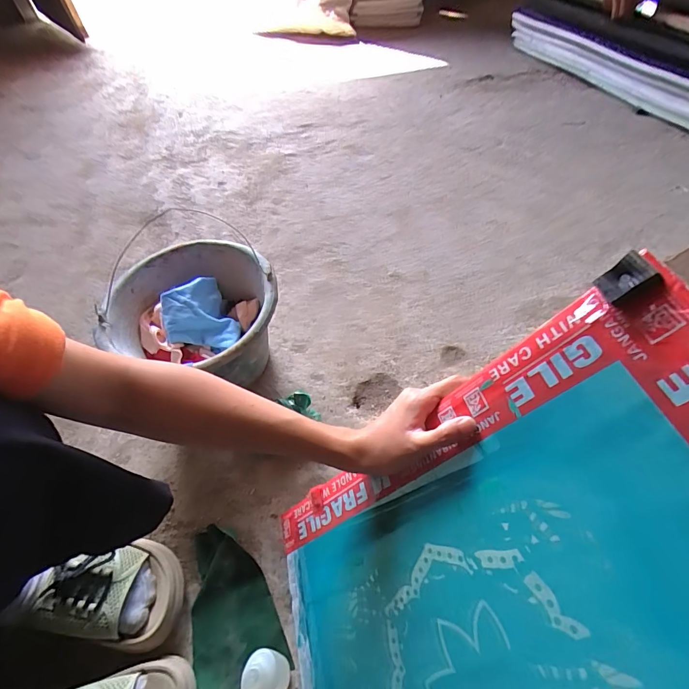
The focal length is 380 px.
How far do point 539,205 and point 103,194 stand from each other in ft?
3.514

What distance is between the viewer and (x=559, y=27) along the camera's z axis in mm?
1339

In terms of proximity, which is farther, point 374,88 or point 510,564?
point 374,88

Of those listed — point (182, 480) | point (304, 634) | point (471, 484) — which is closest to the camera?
point (471, 484)

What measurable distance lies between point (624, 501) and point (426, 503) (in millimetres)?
142

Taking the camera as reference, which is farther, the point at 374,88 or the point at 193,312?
the point at 374,88

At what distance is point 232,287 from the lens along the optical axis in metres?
0.630

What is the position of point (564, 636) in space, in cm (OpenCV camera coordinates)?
(12.9, 17.0, 22.2)

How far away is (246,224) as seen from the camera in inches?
34.03

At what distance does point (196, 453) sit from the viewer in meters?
0.550

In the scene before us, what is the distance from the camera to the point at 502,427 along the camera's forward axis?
0.273 m

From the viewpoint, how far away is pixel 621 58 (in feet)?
4.020

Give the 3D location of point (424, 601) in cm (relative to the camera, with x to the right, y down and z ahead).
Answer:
(6.2, 20.1, 29.9)

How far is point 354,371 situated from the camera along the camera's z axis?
0.634 meters

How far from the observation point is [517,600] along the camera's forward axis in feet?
0.807

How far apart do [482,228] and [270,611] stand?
0.795m

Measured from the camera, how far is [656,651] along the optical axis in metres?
0.190

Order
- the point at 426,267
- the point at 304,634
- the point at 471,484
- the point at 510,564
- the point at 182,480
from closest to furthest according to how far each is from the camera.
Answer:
1. the point at 510,564
2. the point at 471,484
3. the point at 304,634
4. the point at 182,480
5. the point at 426,267

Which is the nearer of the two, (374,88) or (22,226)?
(22,226)

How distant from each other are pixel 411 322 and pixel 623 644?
52.9cm

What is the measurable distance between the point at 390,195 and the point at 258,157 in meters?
0.391

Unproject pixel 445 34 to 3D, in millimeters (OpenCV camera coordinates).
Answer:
(461, -1419, 1741)

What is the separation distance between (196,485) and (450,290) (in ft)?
1.795
